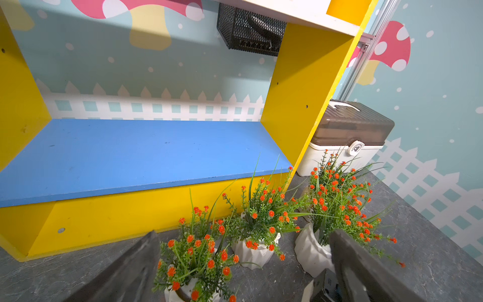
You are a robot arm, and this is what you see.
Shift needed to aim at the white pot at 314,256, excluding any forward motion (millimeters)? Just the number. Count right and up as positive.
(+139, -242)
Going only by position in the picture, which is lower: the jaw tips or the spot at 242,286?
the spot at 242,286
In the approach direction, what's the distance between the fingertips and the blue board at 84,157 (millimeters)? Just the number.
189
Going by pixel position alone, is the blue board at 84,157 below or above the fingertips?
above
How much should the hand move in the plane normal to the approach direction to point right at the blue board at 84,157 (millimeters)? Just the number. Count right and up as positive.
(-274, -59)
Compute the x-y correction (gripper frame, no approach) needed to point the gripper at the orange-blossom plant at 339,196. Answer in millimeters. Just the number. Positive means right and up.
(+171, -122)
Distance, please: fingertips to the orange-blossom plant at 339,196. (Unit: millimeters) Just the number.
268
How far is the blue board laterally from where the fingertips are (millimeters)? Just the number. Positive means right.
-274
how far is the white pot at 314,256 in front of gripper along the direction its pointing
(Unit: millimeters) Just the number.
142
